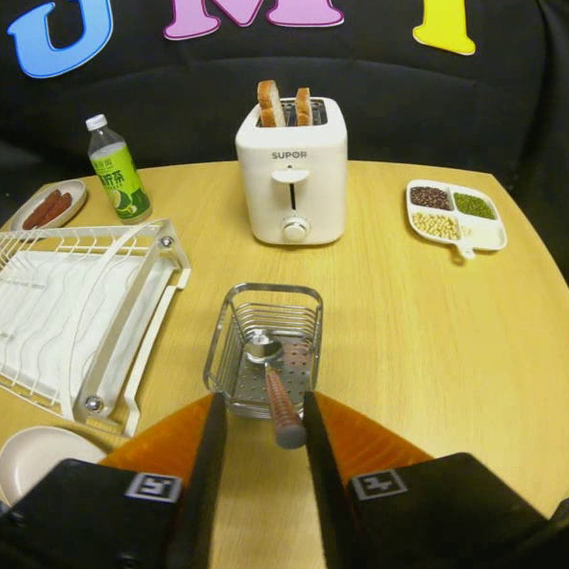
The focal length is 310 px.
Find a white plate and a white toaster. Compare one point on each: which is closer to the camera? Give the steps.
White plate: at (43, 445), depth ≈ 22.0 cm
White toaster: at (292, 155), depth ≈ 29.7 cm
Comparison: 22.0 < 29.7
Answer: white plate
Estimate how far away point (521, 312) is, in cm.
28.0
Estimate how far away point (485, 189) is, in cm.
46.8
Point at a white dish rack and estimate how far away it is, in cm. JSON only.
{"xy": [47, 319], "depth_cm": 34.0}
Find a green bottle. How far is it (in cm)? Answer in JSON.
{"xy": [105, 150], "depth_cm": 37.4}
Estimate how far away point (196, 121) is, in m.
0.585
